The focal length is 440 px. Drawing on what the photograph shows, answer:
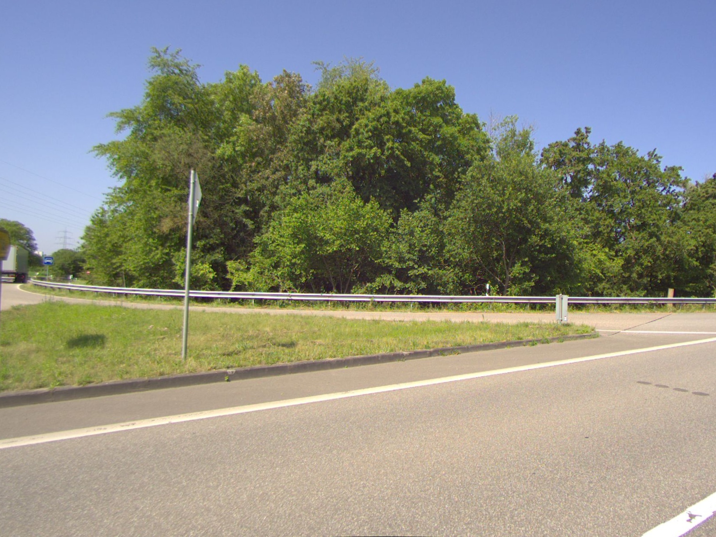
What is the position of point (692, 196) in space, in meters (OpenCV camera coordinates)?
(35.22, -7.31, 44.18)

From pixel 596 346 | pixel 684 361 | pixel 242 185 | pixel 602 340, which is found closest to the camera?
pixel 684 361

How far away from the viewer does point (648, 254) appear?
124 feet

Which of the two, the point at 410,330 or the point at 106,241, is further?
the point at 106,241

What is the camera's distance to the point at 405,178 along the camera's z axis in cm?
3263

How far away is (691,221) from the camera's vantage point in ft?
129

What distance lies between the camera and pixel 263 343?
26.0 ft

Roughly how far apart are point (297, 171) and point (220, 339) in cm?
2704

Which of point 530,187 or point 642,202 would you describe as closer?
point 530,187

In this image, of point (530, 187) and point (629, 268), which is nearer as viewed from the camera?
point (530, 187)

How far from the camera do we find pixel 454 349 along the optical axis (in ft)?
29.1

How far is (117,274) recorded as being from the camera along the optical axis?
4674 centimetres

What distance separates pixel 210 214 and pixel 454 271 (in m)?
18.3

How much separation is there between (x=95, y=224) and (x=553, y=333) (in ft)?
136

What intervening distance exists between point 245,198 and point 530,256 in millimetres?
24358

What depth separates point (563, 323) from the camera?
38.4 feet

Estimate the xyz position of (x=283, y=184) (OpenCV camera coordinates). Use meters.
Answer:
(-5.45, -5.97, 33.14)

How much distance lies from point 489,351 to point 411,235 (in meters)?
18.6

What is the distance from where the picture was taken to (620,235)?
41359 mm

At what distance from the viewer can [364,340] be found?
8809mm

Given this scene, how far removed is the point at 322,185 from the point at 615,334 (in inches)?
973

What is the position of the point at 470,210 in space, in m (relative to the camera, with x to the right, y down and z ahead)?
(6.66, -3.28, 25.45)

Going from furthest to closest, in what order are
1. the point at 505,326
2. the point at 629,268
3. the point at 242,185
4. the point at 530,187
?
the point at 629,268 → the point at 242,185 → the point at 530,187 → the point at 505,326
